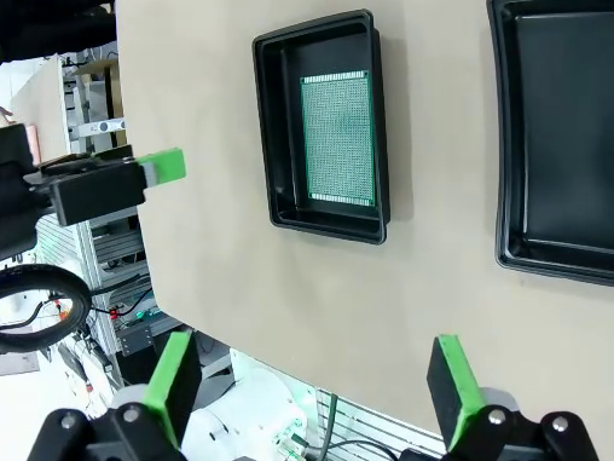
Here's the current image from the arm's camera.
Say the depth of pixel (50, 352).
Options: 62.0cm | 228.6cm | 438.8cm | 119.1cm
228.6cm
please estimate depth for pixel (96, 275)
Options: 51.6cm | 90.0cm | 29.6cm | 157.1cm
157.1cm
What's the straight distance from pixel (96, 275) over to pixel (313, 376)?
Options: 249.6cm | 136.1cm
136.1cm
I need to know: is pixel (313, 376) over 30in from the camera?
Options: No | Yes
No
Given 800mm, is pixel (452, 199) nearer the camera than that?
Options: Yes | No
Yes
